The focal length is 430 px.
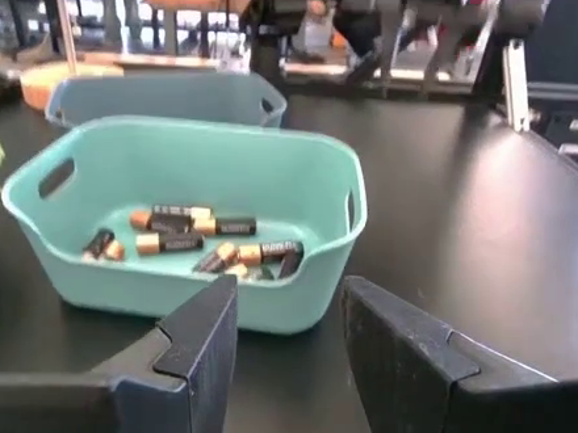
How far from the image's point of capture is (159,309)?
27.1 centimetres

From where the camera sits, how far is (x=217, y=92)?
1.675ft

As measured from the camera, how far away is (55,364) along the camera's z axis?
25.8 centimetres

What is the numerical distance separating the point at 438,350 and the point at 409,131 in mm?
542

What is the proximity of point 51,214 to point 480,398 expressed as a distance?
1.057 feet

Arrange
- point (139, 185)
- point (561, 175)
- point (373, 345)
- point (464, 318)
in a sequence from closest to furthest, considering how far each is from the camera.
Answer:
1. point (373, 345)
2. point (464, 318)
3. point (139, 185)
4. point (561, 175)

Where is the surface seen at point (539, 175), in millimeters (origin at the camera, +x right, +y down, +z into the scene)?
(271, -45, 487)

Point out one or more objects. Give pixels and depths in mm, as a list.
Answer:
- dark batteries (191, 232): 348 mm

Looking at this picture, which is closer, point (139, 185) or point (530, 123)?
point (139, 185)

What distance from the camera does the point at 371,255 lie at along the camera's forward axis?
1.147 feet

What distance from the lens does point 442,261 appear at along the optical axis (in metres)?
0.347

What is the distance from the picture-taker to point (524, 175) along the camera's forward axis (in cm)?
48.5

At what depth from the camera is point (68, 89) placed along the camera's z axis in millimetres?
462

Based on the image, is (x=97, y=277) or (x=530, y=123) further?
(x=530, y=123)

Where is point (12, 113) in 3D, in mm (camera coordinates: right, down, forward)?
(-429, -160, 625)

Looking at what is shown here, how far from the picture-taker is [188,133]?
35.5 cm

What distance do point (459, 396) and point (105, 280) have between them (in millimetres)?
245

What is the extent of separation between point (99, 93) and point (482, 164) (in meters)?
0.449
